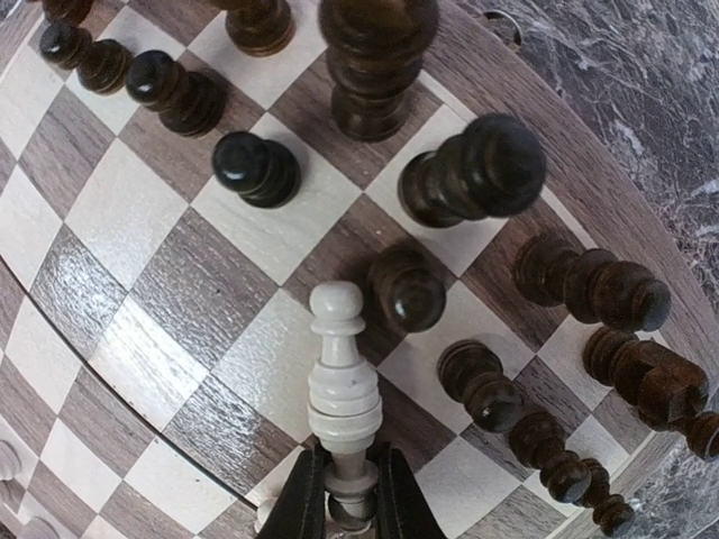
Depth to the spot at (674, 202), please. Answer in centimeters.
10.9 centimeters

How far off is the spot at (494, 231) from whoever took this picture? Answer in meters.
0.088 meters

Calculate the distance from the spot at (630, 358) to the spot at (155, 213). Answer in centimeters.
12.2 centimeters

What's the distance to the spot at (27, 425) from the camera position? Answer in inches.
3.9 inches

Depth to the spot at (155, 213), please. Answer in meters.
0.089 meters

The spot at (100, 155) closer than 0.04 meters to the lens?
No

